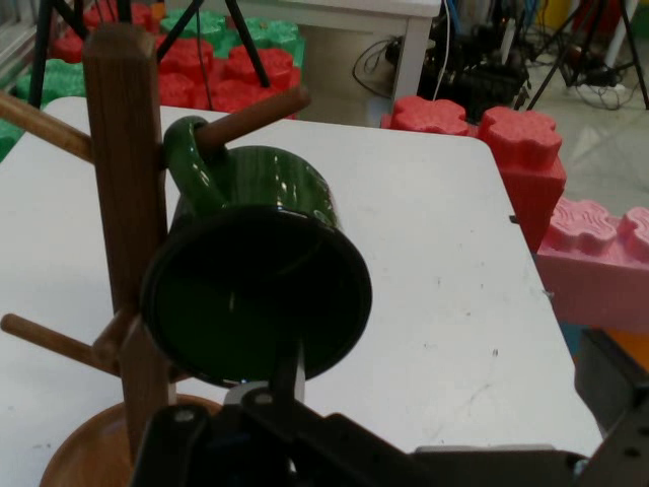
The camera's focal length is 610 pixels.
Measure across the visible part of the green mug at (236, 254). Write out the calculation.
Actual span ≈ 7.8 cm
Edges: (164, 244), (368, 274)
Span in pixels = √((368 - 164)² + (274 - 244)²) = 206 px
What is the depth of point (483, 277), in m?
0.630
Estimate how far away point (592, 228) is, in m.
1.091
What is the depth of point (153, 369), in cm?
30.6
